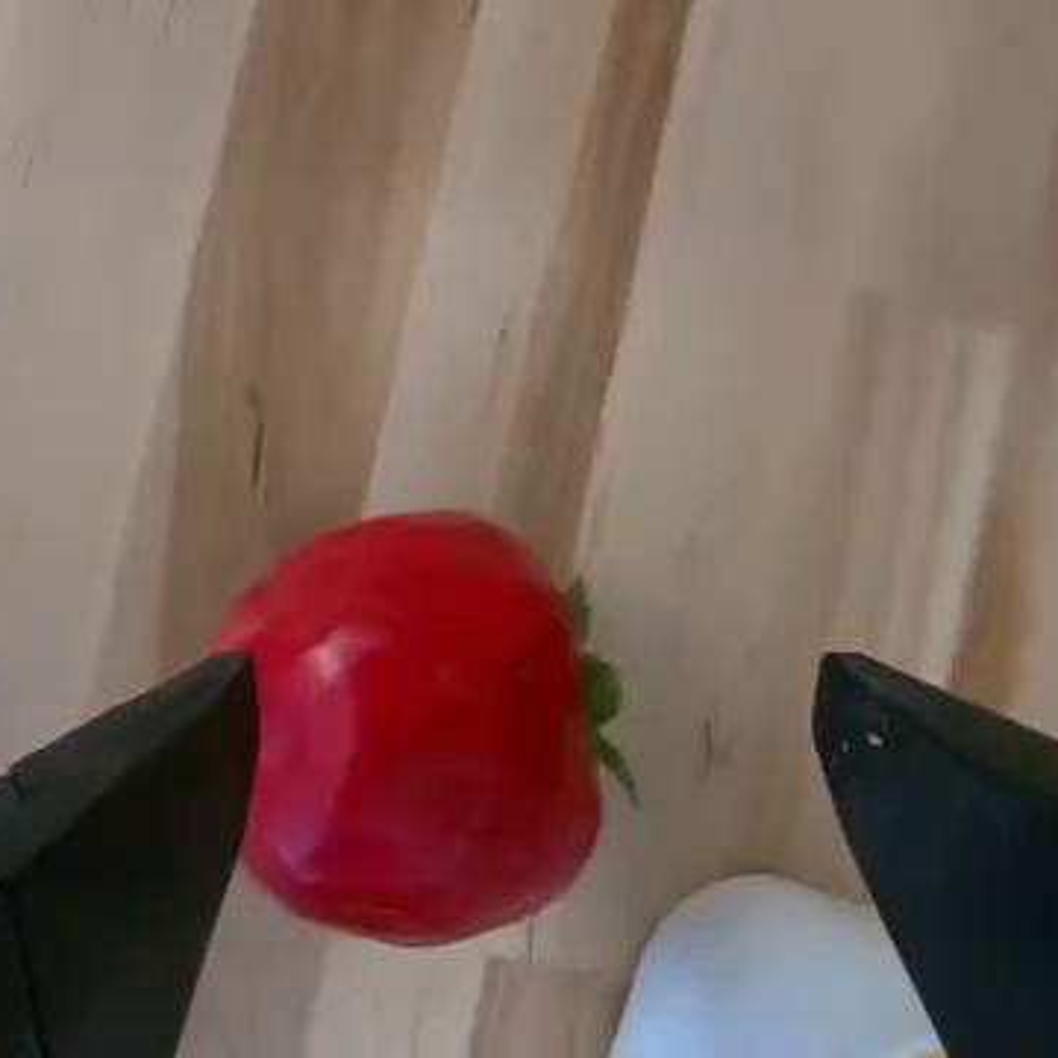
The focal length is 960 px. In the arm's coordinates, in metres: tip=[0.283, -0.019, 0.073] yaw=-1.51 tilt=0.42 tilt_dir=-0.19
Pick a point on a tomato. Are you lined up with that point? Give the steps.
Tomato: at (407, 630)
Going straight down, the gripper lands at: (517, 684)
Gap right in the image: about -0.016 m
Gap up in the image: about 0.007 m
Image right, in the arm's axes = (cos(yaw), sin(yaw)) = (cos(-1.51), sin(-1.51)) = (0.061, -0.998)
Image up, in the arm's axes = (-sin(yaw), cos(yaw)) = (0.998, 0.061)
Move = gap right * image right + gap up * image up = -0.016 * (0.061, -0.998) + 0.007 * (0.998, 0.061) = (0.006, 0.016) m
Target = tip + move = (0.283, -0.019) + (0.006, 0.016) = (0.289, -0.003) m
Length of the move = sqrt(0.006^2 + 0.016^2) = 0.017 m
Lined up (within 0.02 m)? 0.017 < 0.02, so yes
